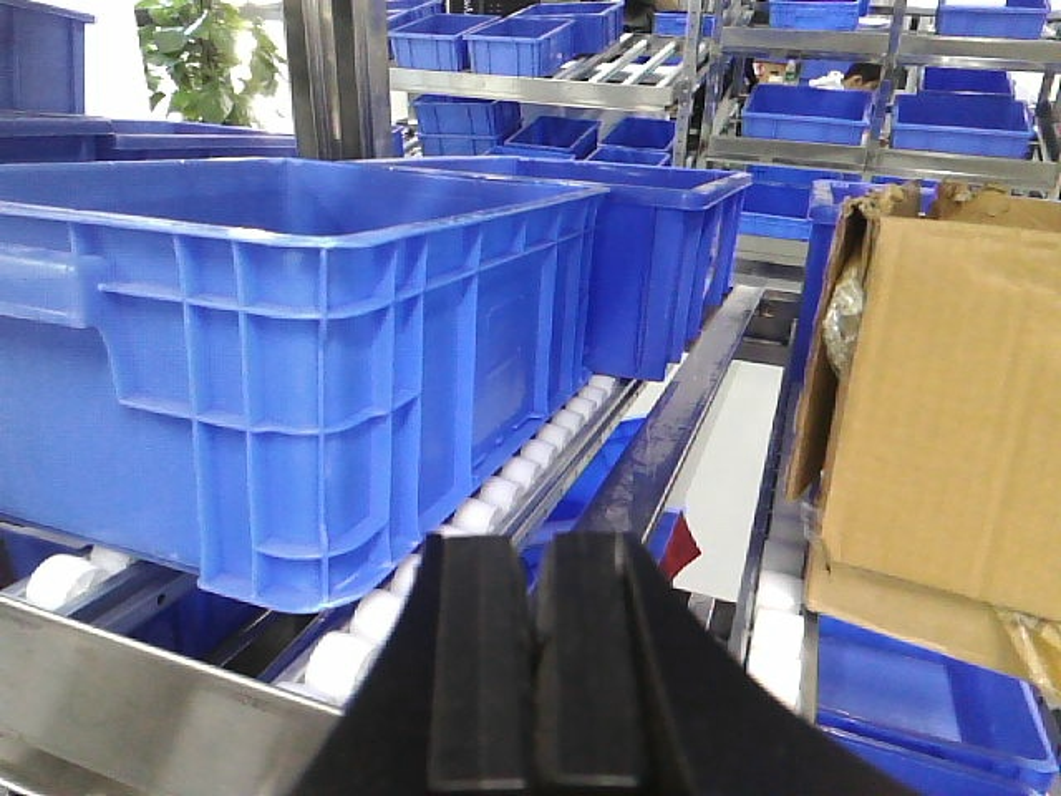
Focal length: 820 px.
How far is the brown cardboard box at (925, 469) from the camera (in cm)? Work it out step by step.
Real size ~ 19.2 cm
Endpoints: (925, 219), (925, 640)
Size in the image = 640 - 219 = 421 px
Depth = focal length * real size / size in the image = 820 * 19.2 / 421 = 37.4 cm
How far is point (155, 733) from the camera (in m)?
0.303
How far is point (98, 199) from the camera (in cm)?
57.4
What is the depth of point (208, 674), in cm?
29.0
